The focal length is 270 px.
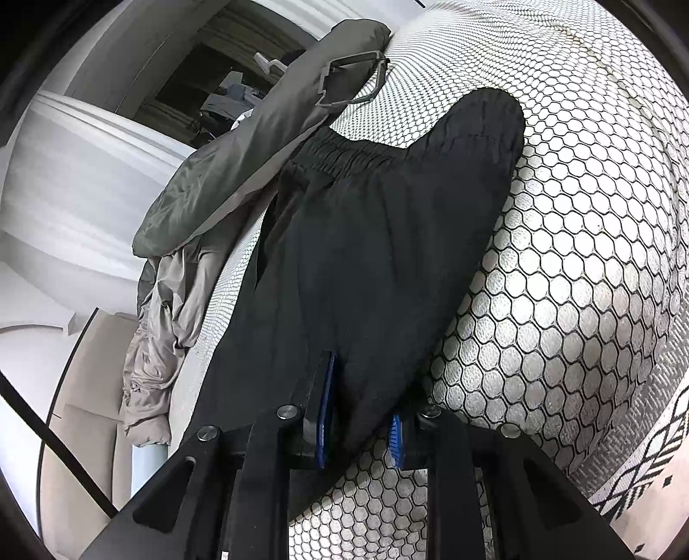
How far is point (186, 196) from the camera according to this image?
51.3 centimetres

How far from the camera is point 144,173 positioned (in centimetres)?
126.4

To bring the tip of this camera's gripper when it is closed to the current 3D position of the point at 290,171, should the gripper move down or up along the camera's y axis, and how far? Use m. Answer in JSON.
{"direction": "up", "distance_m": 0.146}

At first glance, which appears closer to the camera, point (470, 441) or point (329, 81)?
point (470, 441)

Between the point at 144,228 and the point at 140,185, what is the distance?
3.604ft

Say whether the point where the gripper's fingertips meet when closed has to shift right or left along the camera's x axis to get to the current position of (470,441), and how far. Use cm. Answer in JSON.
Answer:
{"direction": "right", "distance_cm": 3.3}

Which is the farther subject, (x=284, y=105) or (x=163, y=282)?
(x=163, y=282)

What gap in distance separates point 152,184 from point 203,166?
4.280ft

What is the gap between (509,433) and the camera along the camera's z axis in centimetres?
6.2

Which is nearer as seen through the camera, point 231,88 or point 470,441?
point 470,441

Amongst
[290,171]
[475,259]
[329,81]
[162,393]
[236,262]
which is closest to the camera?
[475,259]

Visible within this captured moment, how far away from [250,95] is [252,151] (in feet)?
12.753

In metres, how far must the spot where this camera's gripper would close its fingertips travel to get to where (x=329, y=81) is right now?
0.496

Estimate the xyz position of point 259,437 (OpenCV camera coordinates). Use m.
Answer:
(-0.028, 0.041, 0.066)

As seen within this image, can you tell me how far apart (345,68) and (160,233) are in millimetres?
630

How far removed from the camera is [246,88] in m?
2.785

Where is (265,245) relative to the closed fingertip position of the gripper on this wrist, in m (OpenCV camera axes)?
(-0.090, -0.088, 0.124)

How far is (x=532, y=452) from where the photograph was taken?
52mm

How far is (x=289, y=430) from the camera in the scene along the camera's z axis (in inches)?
2.86

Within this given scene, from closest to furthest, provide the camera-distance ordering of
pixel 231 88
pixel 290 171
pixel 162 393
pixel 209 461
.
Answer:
pixel 209 461 < pixel 290 171 < pixel 162 393 < pixel 231 88

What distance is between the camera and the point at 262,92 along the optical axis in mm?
2937

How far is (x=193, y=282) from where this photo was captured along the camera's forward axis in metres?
0.683

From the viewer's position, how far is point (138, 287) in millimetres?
997

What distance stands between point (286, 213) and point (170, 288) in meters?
0.652

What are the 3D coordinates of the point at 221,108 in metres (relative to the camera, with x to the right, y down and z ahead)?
(-1.914, -2.703, 2.753)

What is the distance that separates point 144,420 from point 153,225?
77.2cm

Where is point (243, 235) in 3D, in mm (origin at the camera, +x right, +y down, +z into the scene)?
(-290, -158, 643)
